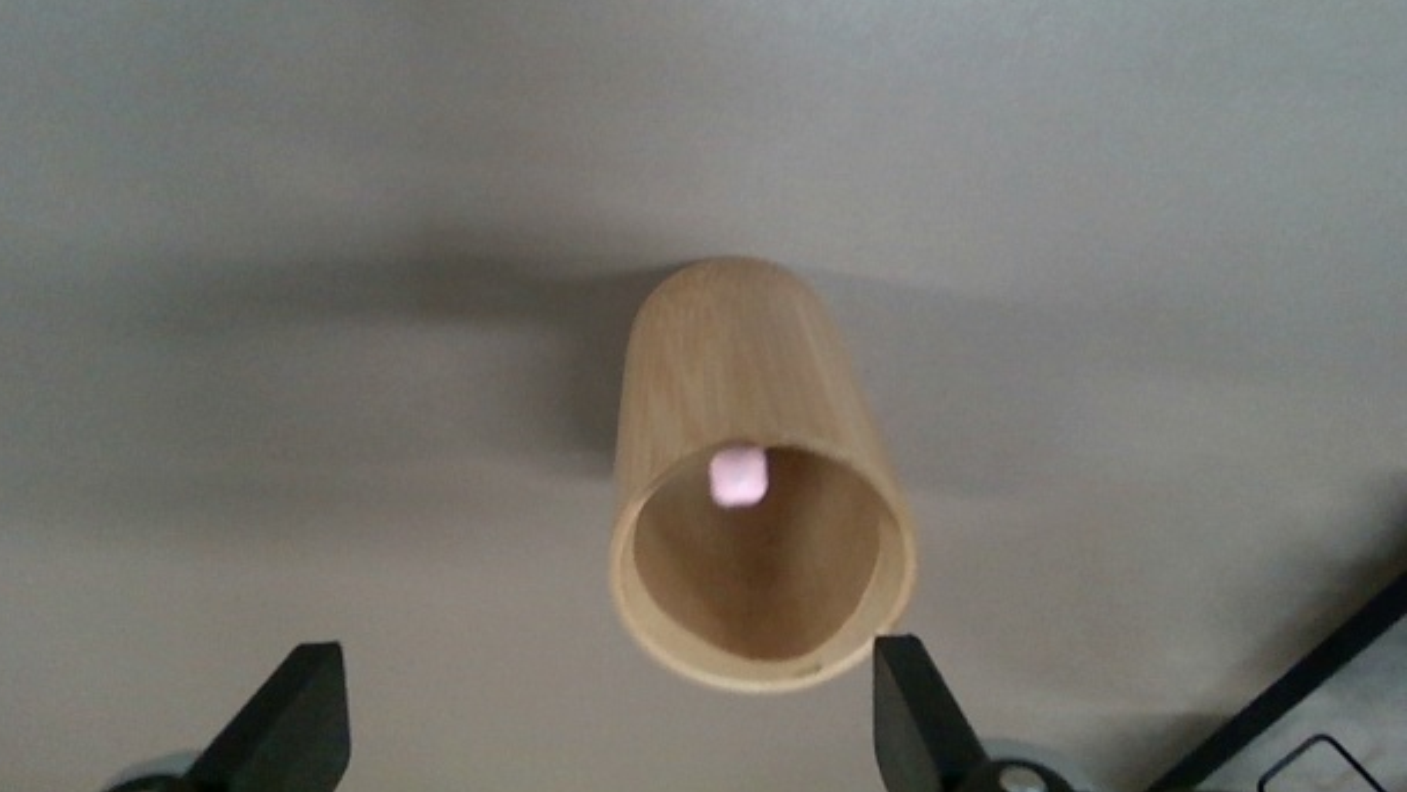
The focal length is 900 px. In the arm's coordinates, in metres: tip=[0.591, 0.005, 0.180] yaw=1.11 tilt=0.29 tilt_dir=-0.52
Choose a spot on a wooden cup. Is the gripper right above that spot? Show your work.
Wooden cup: at (767, 596)
Where the gripper would land: (638, 365)
Gap right in the image ≈ 0.039 m
Gap up in the image ≈ -0.067 m
Image right, in the arm's axes = (cos(yaw), sin(yaw)) = (cos(1.11), sin(1.11)) = (0.445, 0.896)
Image up, in the arm's axes = (-sin(yaw), cos(yaw)) = (-0.896, 0.445)
Move = gap right · image right + gap up · image up = 0.039 · (0.445, 0.896) + (-0.067) · (-0.896, 0.445) = (0.077, 0.005) m
New position = tip + move = (0.591, 0.005) + (0.077, 0.005) = (0.668, 0.010) m
Length of the move = √(0.077² + 0.005²) = 0.077 m
Lined up (within 0.02 m)? 0.077 ≥ 0.02, so no
